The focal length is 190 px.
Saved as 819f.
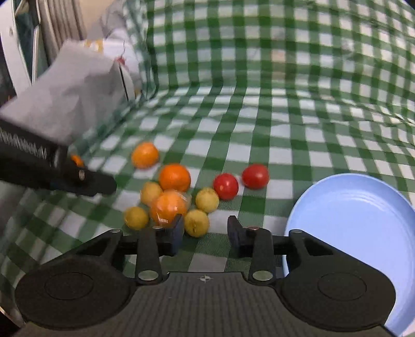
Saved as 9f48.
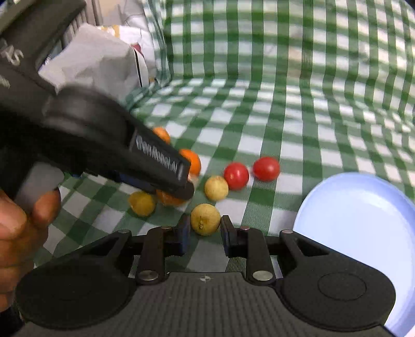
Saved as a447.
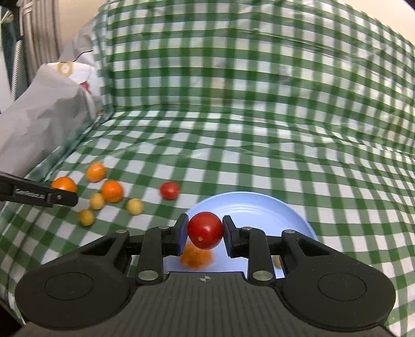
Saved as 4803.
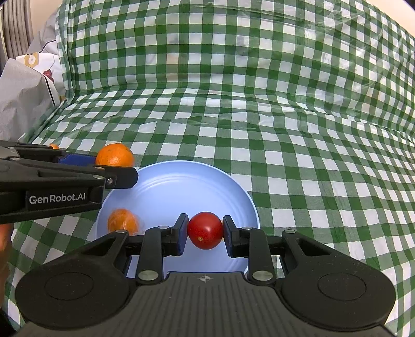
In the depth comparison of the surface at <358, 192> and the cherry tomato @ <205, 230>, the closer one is the cherry tomato @ <205, 230>.
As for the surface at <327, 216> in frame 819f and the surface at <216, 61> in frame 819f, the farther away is the surface at <216, 61> in frame 819f.
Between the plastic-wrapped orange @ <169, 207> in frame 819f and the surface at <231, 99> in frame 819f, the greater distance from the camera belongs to the surface at <231, 99> in frame 819f.
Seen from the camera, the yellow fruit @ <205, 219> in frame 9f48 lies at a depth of 0.139m.
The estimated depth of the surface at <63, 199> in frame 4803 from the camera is 0.076m.
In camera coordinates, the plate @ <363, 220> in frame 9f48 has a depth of 0.161m.
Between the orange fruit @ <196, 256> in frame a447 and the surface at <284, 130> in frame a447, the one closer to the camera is the orange fruit @ <196, 256> in frame a447.
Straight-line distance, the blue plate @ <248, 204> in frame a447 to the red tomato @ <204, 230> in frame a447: 0.178m.
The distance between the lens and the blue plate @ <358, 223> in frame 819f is 0.164m.
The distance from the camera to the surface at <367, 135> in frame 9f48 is 0.265m.
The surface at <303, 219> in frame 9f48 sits 0.162m from the camera.
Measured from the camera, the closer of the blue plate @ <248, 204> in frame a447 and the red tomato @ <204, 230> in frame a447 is the red tomato.
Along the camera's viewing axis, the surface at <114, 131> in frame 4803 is 0.372m out.
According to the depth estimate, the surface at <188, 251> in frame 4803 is 0.217m from the camera.
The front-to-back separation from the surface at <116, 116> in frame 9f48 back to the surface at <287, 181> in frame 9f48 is 0.162m.
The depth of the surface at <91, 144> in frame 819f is 0.329m.
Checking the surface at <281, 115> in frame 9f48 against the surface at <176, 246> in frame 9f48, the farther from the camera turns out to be the surface at <281, 115> in frame 9f48.
